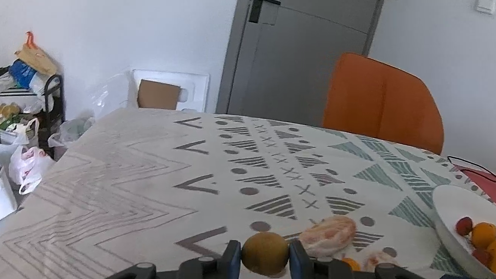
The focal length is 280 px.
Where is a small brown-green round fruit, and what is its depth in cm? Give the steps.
Pixel: (266, 249)
Endpoints: (265, 232), (265, 275)
Size in the image = 275 - 232 = 43 px
True size: about 2.3 cm
Depth = focal length * true size / size in the image = 280 * 2.3 / 43 = 15.0 cm
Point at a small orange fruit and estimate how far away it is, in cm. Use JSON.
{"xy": [485, 232], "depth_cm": 27.2}
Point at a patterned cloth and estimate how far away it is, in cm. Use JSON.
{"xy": [160, 188], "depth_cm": 26.1}
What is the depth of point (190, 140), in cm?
36.2
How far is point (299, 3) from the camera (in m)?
1.39
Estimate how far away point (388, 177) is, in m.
0.40
